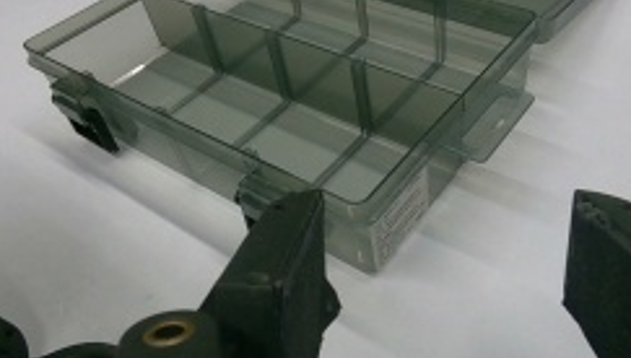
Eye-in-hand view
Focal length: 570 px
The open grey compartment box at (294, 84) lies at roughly 27.3 cm from the camera.
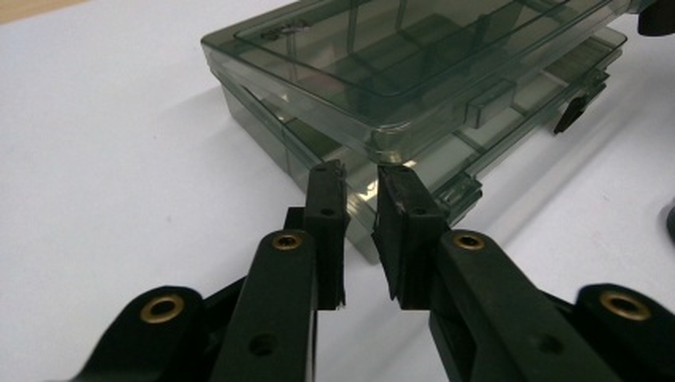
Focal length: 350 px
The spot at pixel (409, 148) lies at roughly 9.8 cm from the camera.
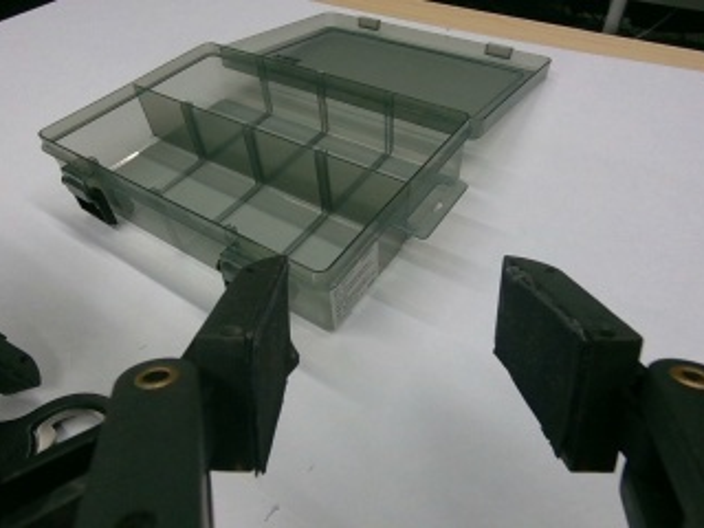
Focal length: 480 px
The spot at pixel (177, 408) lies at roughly 6.1 cm from the camera.
